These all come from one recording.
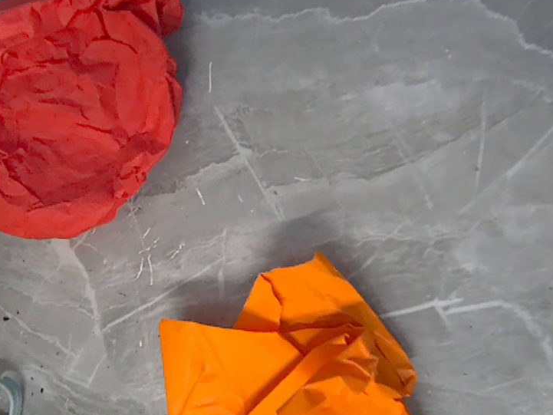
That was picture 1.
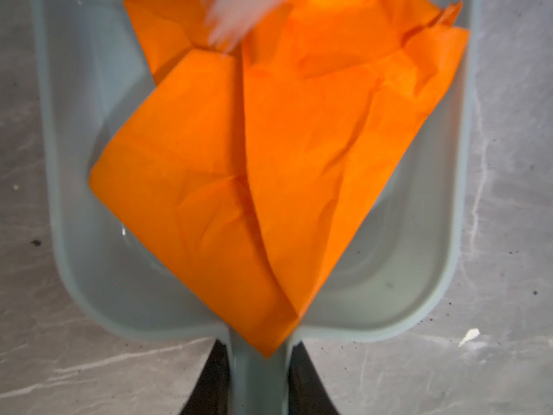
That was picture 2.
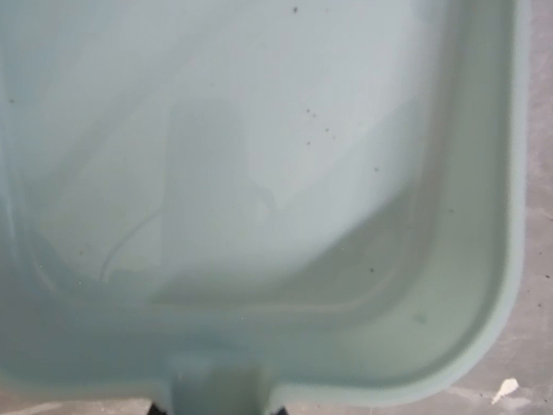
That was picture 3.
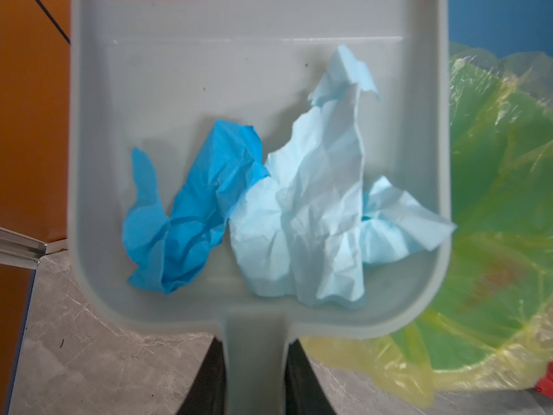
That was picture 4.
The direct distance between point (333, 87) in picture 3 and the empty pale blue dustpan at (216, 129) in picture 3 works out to 3.9 cm.
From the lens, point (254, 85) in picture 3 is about 11.2 cm away.
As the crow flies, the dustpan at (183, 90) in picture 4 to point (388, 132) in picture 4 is 8.6 cm.
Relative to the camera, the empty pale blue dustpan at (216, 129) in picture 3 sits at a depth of 11.3 cm.
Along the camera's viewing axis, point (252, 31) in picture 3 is 10.8 cm out.
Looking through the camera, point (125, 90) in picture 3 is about 10.4 cm away.
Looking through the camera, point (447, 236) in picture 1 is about 20.6 cm away.
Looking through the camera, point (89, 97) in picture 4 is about 8.1 cm away.
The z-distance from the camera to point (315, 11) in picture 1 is 21.0 cm.
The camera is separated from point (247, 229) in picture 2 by 7.0 cm.
